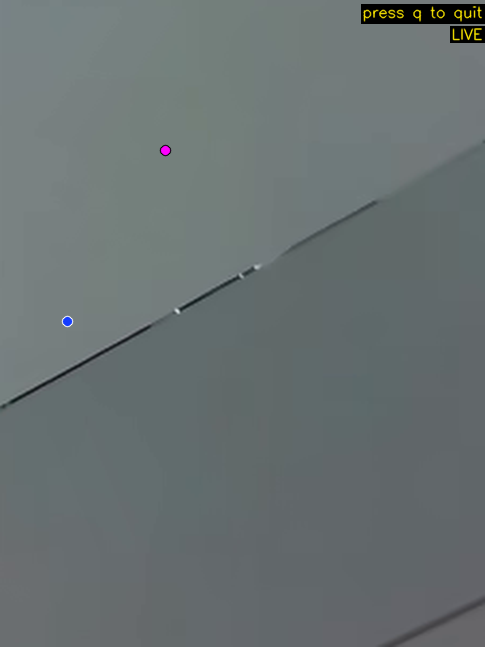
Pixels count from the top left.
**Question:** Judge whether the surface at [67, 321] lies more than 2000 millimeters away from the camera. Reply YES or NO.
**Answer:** NO

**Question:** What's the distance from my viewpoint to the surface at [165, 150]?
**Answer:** 939 millimeters

